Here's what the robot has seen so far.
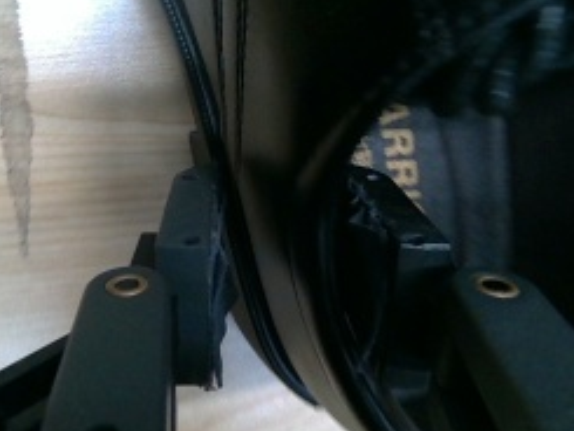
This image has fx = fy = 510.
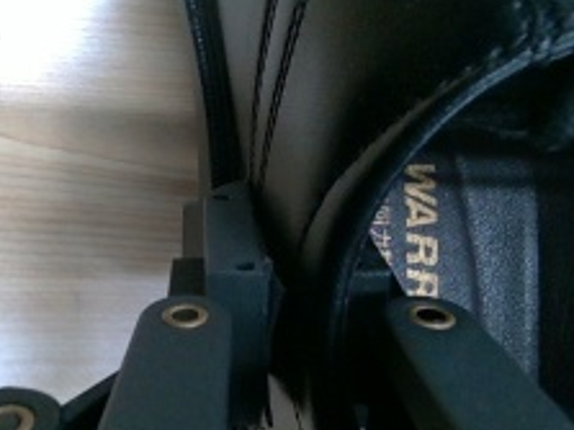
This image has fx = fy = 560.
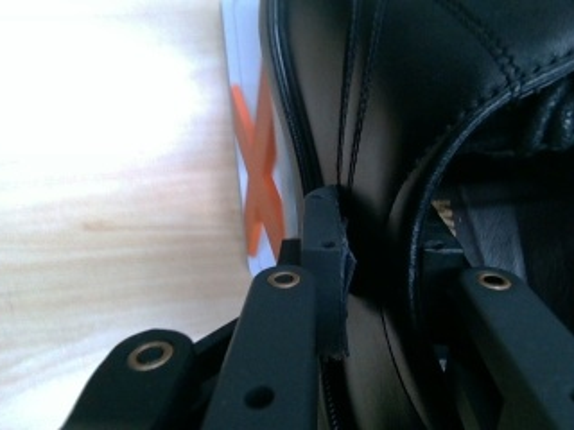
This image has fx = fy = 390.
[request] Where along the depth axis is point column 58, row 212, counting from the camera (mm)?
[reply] 322 mm
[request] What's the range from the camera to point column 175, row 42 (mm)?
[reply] 322 mm
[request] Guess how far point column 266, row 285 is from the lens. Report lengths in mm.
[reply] 75 mm
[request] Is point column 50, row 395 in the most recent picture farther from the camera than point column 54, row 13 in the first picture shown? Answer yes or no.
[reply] yes
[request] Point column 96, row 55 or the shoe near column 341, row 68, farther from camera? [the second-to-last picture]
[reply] point column 96, row 55
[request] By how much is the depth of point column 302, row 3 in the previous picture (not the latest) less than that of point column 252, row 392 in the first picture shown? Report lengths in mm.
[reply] 98 mm
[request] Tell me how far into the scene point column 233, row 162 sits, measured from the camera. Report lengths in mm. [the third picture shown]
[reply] 345 mm
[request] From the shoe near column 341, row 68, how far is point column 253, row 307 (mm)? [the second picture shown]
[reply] 36 mm
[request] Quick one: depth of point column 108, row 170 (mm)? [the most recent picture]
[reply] 325 mm
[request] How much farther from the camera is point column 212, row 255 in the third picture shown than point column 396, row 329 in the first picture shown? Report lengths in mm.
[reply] 265 mm
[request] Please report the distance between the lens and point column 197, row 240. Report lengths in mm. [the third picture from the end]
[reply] 80 mm
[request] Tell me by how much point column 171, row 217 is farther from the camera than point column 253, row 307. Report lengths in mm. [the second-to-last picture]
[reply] 113 mm
